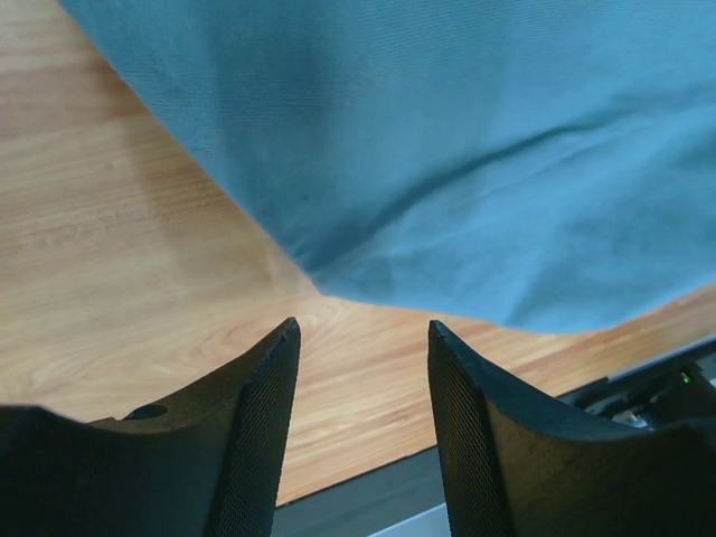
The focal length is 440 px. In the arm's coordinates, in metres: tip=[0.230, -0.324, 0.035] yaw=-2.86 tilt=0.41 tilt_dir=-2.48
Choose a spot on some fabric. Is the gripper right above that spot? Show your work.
Fabric: pixel (498, 161)
Spot straight below the gripper: (341, 292)
Gap right in the image ~ 0.057 m
Gap up in the image ~ 0.044 m
Image right, in the arm's axes = (cos(yaw), sin(yaw)) = (cos(-2.86), sin(-2.86)) = (-0.961, -0.278)
Image up, in the arm's axes = (-sin(yaw), cos(yaw)) = (0.278, -0.961)
Move = gap right * image right + gap up * image up = 0.057 * (-0.961, -0.278) + 0.044 * (0.278, -0.961) = (-0.043, -0.058) m
New position = tip + move = (0.230, -0.324) + (-0.043, -0.058) = (0.187, -0.382) m
Distance to move = sqrt((-0.043)**2 + (-0.058)**2) = 0.072 m
Lined up (within 0.02 m)? 0.072 >= 0.02, so no
